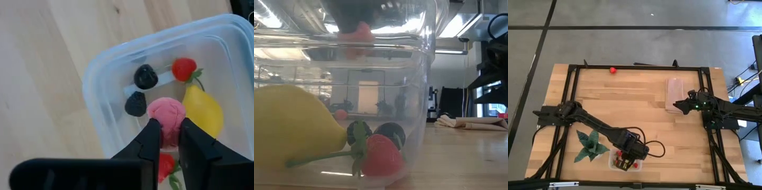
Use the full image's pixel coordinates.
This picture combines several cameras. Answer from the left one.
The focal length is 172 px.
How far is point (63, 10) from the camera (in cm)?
18.9
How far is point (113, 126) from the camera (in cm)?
20.4
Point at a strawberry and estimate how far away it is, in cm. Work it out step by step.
Position in the image: (184, 68)
Edges: (186, 82), (194, 61)
Apparent size = √((194 − 186)² + (82 − 61)²) = 22 px
Real size ≈ 2.5 cm
Depth = focal length × real size / apparent size = 172 × 2.5 / 22 = 19.5 cm
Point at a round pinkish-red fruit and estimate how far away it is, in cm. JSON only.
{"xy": [166, 117], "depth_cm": 9.9}
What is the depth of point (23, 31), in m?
0.185
